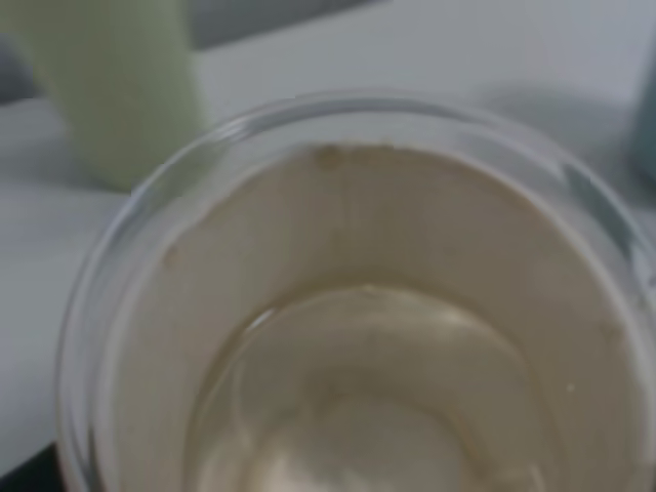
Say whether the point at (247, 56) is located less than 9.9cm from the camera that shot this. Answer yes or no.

No

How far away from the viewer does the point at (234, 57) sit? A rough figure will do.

Approx. 20cm

